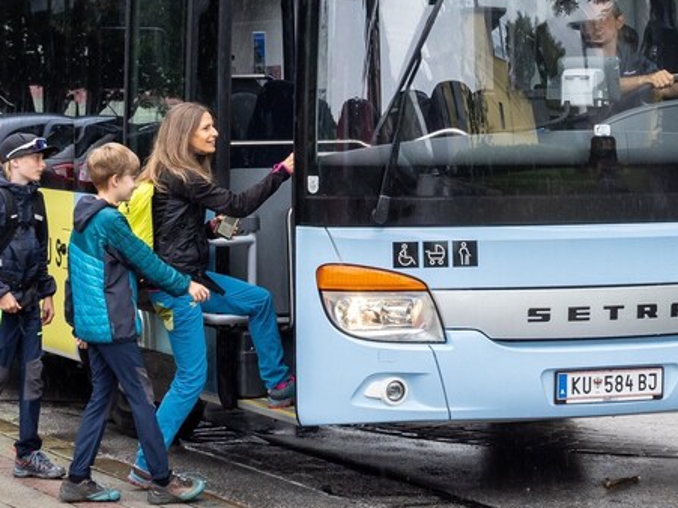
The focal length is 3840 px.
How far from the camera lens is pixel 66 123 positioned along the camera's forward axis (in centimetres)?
2063

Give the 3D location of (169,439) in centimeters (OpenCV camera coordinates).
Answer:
(-76, 83, 1714)

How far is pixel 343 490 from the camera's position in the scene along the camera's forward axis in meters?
17.9

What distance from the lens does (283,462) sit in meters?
19.5

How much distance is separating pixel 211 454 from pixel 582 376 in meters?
3.71

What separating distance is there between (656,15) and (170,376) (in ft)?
10.5

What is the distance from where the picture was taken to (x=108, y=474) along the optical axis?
18.0 m

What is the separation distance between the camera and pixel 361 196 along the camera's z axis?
16204 mm

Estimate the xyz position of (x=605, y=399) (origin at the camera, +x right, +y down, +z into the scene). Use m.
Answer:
(1.15, 0.63, 16.62)

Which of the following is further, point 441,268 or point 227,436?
point 227,436

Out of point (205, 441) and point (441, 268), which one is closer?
point (441, 268)

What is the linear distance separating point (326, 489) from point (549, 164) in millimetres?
2309

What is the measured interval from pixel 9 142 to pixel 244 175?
55.9 inches

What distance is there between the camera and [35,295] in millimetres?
17619

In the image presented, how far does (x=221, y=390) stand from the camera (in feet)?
58.2

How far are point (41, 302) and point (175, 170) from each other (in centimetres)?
175

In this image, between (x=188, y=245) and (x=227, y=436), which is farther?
(x=227, y=436)

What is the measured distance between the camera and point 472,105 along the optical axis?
16.3 m

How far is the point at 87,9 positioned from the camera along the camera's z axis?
20.3m

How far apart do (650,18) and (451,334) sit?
74.2 inches

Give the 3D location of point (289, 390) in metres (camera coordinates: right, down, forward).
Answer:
(-0.22, 0.61, 17.14)
